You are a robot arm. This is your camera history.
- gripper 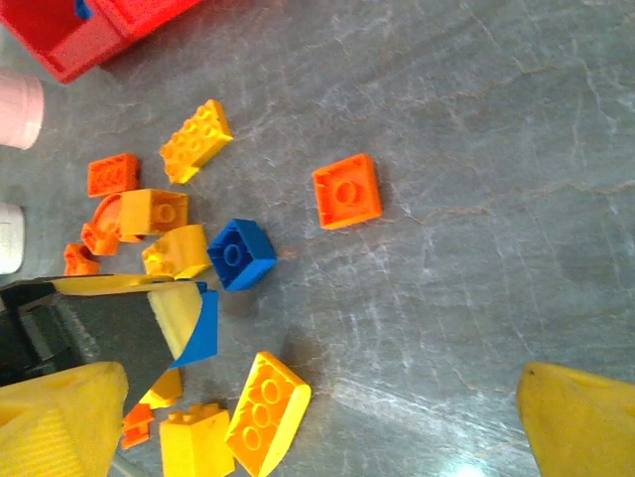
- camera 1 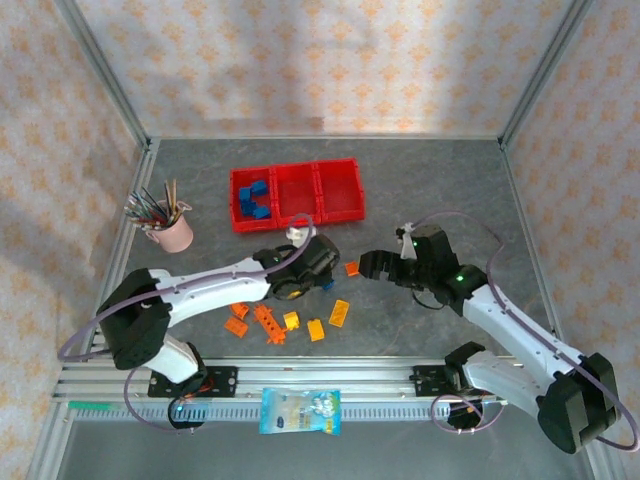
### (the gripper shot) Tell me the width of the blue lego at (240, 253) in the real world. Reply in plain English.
That'd be about 0.038 meters.

